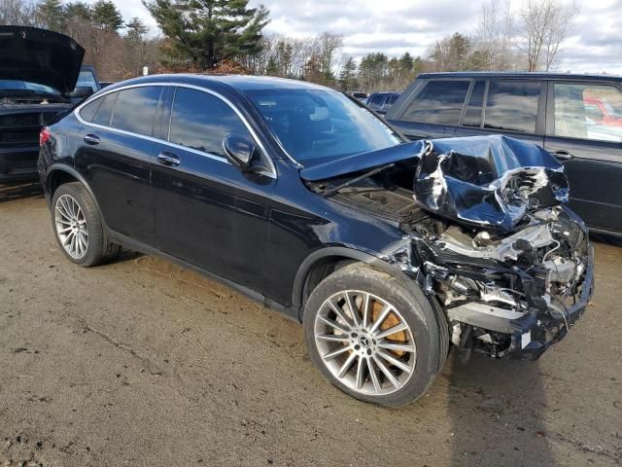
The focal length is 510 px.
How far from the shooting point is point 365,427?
9.03 feet

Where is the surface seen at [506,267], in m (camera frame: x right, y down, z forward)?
(1.00, 0.17, 2.62)

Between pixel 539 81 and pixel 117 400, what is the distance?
5028mm

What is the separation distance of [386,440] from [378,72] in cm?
6851

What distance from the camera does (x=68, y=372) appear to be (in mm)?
3148

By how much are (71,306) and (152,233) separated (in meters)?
0.84

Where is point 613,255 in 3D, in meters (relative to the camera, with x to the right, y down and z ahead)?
(3.26, 0.24, 5.50)

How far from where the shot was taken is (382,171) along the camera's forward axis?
3.29 m

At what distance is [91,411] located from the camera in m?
2.79

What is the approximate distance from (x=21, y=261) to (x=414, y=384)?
13.3ft

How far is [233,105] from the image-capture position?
353 cm

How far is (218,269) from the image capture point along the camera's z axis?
365cm

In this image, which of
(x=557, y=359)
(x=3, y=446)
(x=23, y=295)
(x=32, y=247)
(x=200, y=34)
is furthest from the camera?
(x=200, y=34)

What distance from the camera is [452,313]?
2.63 meters

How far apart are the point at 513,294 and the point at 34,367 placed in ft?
9.38

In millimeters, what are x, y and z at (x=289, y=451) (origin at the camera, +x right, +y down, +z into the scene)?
(-109, 1090, 2553)

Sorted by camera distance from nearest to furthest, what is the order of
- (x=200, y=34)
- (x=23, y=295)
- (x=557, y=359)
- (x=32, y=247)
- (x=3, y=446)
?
(x=3, y=446)
(x=557, y=359)
(x=23, y=295)
(x=32, y=247)
(x=200, y=34)

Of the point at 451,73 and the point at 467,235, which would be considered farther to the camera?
the point at 451,73

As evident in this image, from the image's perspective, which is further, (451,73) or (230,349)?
(451,73)

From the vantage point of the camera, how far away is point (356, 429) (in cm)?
273

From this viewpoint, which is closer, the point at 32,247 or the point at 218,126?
the point at 218,126

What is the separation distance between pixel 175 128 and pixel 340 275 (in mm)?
1823

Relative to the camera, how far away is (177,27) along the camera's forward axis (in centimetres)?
4047
